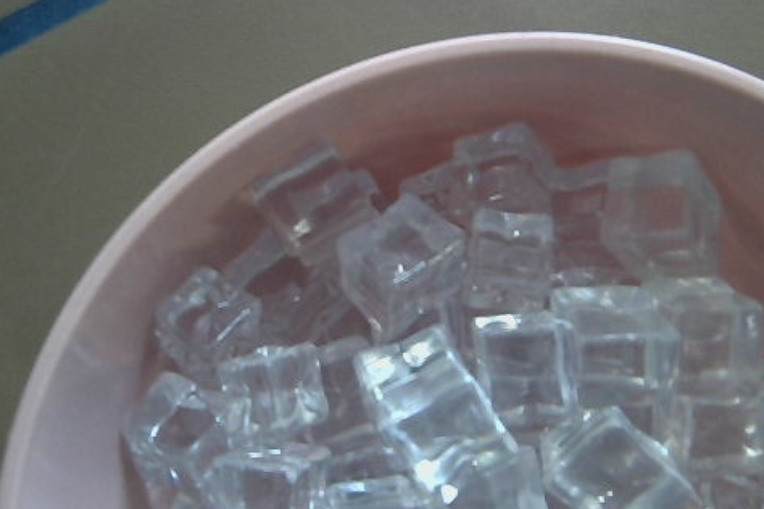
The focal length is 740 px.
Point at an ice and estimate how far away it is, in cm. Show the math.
Pixel: (400, 260)
Edges: (350, 298), (456, 229)
Size in the image = sqrt((456 - 350)**2 + (298 - 229)**2) = 126 px
Actual size ~ 3.1 cm
Distance = focal length * actual size / size in the image = 740 * 3.1 / 126 = 18.2 cm
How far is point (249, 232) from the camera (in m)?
0.181
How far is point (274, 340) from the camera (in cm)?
18.2
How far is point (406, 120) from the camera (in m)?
0.170
